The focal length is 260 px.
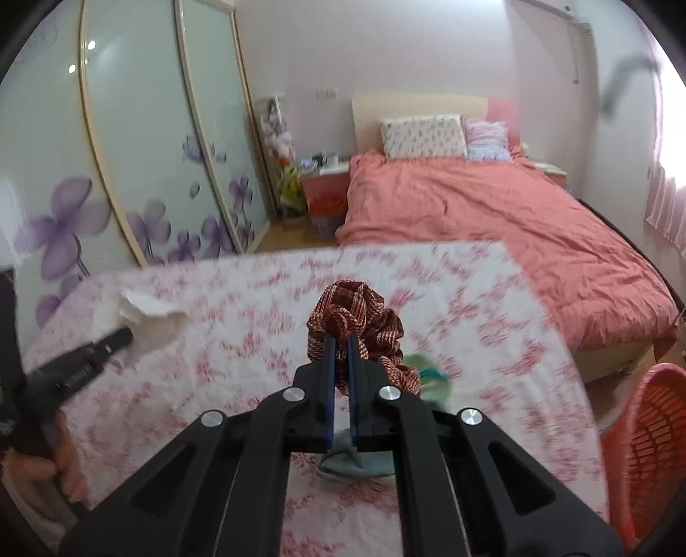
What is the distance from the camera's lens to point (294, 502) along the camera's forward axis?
5.89 inches

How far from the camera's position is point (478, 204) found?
1145 millimetres

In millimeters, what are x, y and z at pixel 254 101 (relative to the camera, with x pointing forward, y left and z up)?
(1878, 784, 1611)

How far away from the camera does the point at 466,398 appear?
0.20 metres

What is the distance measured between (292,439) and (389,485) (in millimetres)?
154

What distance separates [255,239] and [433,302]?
2034mm

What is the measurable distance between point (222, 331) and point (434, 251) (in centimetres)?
33.0

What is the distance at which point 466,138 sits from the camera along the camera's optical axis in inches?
68.61

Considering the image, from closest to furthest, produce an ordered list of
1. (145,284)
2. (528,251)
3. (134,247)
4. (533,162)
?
1. (145,284)
2. (528,251)
3. (134,247)
4. (533,162)

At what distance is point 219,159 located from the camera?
1548mm

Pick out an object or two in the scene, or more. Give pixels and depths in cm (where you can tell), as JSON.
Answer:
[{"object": "salmon-covered bed", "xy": [493, 223], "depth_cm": 96.6}, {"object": "orange plastic mesh basket", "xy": [643, 450]}, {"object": "brown-and-cream checked fabric scrunchie", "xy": [365, 326], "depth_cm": 14.0}]

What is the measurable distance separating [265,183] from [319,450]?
2510mm

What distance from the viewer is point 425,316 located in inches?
11.53

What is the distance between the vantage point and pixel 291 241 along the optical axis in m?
2.09

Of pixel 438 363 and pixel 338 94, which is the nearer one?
pixel 438 363

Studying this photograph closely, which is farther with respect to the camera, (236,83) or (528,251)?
(236,83)

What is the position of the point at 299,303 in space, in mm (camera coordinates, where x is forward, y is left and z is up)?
(343, 55, -30)

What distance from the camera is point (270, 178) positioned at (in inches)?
89.99
